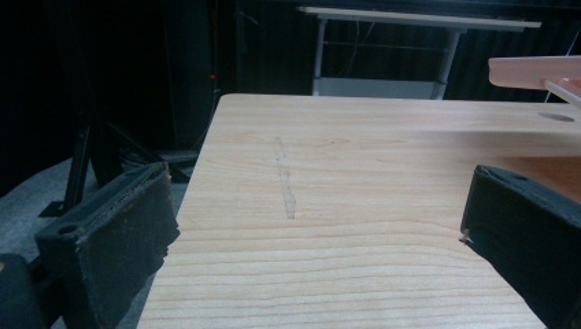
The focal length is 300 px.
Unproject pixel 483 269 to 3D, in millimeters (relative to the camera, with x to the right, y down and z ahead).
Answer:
(121, 66, 186)

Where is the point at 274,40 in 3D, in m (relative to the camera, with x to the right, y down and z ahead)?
(-0.066, -0.510, 1.217)

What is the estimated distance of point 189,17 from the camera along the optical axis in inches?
44.76

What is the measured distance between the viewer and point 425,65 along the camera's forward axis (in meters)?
1.32

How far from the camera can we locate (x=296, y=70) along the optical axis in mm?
1277

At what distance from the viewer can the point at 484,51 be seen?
1337mm

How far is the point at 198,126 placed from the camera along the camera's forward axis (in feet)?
4.44

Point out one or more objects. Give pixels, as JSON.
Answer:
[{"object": "pink box", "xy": [541, 73]}]

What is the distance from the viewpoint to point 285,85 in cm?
130.9

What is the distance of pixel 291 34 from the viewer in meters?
1.21

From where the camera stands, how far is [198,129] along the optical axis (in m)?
1.36
